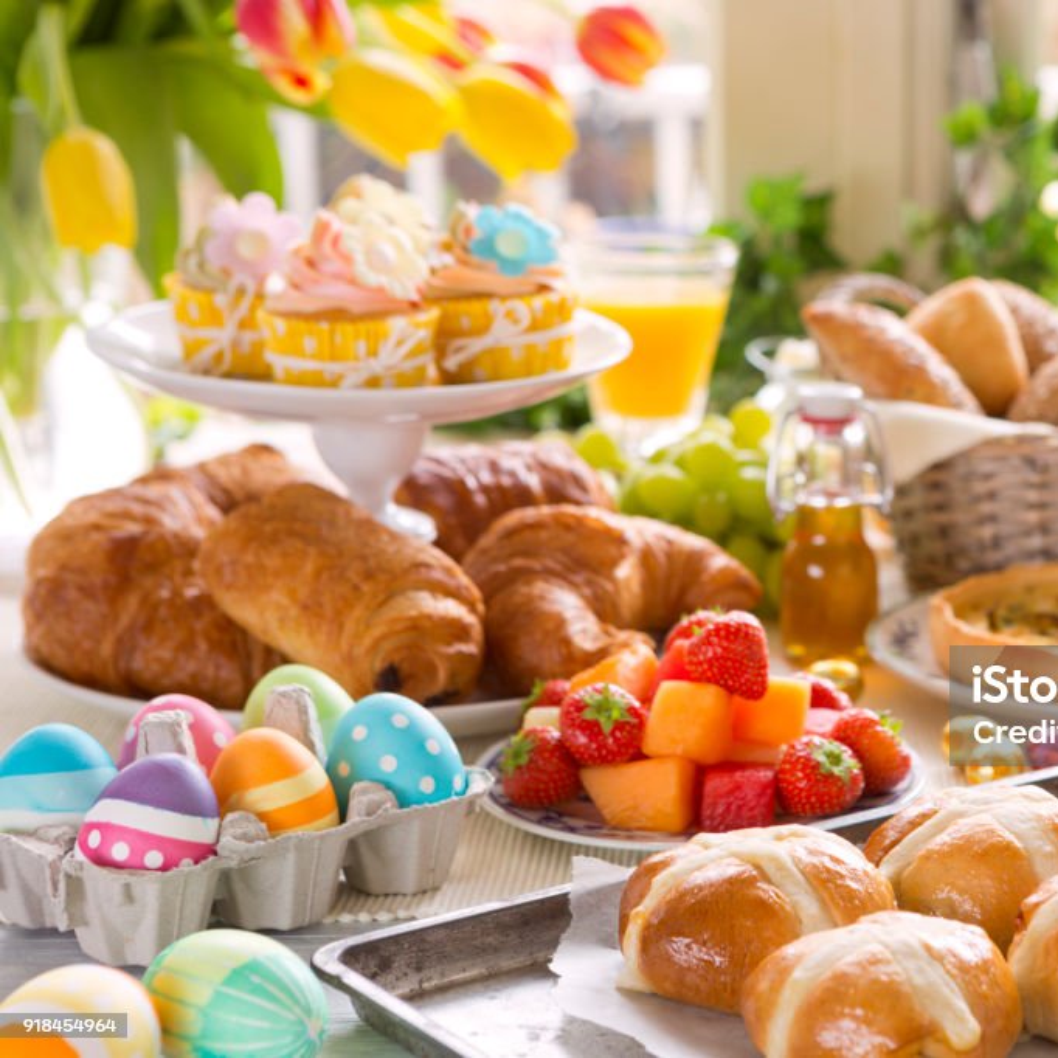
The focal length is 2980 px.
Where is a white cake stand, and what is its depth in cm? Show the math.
Pixel: (349, 416)
Opposite edges: (92, 349), (625, 354)
Span in the image = √((625 − 92)² + (354 − 349)²) = 533 px
True span ≈ 21.9 cm
Distance = focal length × true span / span in the image = 2980 × 21.9 / 533 = 122.4 cm
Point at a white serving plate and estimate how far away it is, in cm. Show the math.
Pixel: (447, 714)
Opposite edges: (22, 661), (514, 719)
Span in the image = √((514 − 22)² + (719 − 661)²) = 495 px
True span ≈ 19.4 cm
Distance = focal length × true span / span in the image = 2980 × 19.4 / 495 = 116.8 cm
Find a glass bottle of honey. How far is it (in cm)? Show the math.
Pixel: (829, 523)
Opposite edges: (821, 669), (829, 383)
Span in the image = √((829 − 821)² + (669 − 383)²) = 286 px
True span ≈ 12.1 cm
Distance = focal length × true span / span in the image = 2980 × 12.1 / 286 = 126.1 cm
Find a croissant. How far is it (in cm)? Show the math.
Pixel: (591, 588)
Opposite edges: (486, 601), (740, 567)
Span in the image = √((740 − 486)² + (601 − 567)²) = 256 px
True span ≈ 10.6 cm
Distance = focal length × true span / span in the image = 2980 × 10.6 / 256 = 123.4 cm
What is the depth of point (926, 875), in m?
0.95
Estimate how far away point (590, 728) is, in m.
1.07
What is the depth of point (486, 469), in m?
1.32
